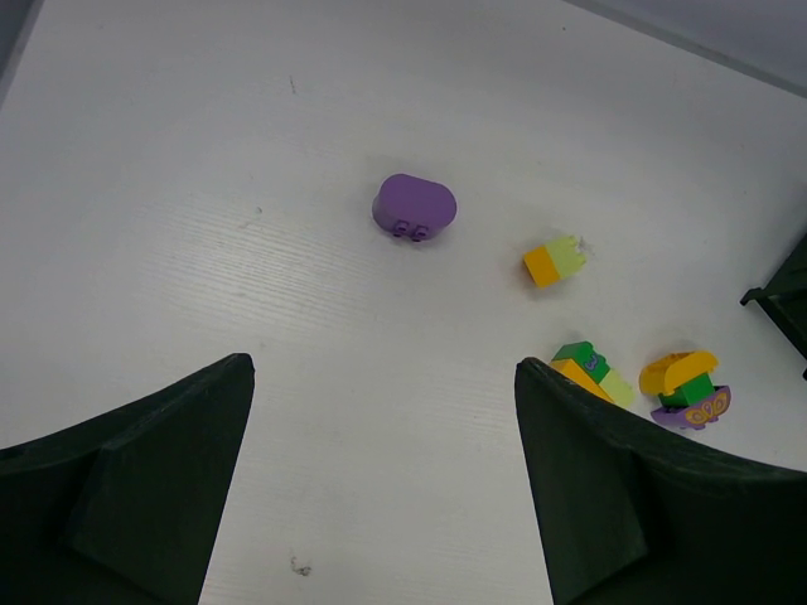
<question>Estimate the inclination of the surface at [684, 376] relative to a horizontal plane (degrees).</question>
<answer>3°.</answer>
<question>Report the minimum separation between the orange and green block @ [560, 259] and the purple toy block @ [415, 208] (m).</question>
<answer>0.07 m.</answer>
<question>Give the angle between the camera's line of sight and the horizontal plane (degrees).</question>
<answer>71°.</answer>
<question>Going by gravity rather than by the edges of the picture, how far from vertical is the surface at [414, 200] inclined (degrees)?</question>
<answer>89°.</answer>
